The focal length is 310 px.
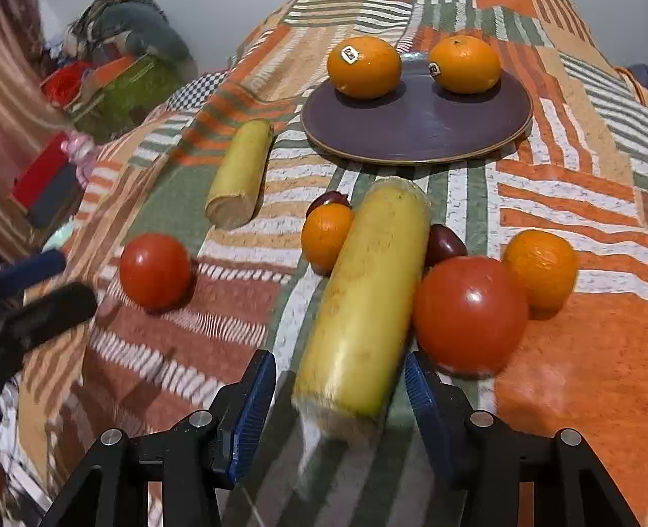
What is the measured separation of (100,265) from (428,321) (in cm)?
27.4

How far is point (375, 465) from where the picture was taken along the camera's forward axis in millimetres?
94

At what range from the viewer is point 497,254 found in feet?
0.458

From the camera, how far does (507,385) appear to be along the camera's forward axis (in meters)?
0.104

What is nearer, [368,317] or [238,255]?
[368,317]

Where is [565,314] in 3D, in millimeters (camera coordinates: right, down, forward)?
(111, 22, 111)

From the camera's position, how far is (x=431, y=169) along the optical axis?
18.4 centimetres

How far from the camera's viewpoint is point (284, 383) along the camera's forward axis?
13.1cm

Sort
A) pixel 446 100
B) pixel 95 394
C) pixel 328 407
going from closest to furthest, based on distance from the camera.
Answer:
1. pixel 328 407
2. pixel 95 394
3. pixel 446 100

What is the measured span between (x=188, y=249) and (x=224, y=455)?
176 millimetres

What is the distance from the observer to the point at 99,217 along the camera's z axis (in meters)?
0.287

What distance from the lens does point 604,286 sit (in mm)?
109

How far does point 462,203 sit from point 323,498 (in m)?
0.159

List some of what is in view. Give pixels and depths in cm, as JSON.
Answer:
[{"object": "purple plate", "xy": [419, 122], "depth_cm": 21.8}, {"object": "red tomato", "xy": [154, 270], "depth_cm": 16.6}]

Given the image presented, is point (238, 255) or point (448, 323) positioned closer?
point (448, 323)

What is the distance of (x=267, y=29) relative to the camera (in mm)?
383

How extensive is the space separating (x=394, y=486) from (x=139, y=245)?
184mm

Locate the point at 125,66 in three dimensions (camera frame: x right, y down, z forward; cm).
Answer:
(-91.9, -92.2, 101.5)
